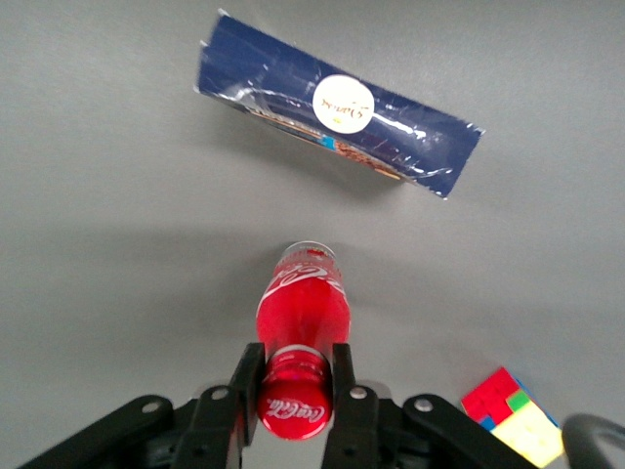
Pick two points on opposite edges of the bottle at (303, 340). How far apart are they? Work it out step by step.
Real size ≈ 4.3 cm
Edges: (260, 340), (346, 340)
Apparent size = 346 − 260 = 86 px
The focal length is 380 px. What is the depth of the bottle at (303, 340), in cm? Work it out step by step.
Distance from the camera = focal length × real size ÷ apparent size = 380 × 4.3 ÷ 86 = 19.0 cm
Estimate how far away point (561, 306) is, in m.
0.352
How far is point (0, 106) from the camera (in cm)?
32.0
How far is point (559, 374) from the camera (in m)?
0.367
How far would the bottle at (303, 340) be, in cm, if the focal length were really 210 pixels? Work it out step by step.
Distance from the camera = focal length × real size ÷ apparent size = 210 × 4.3 ÷ 86 = 10.5 cm
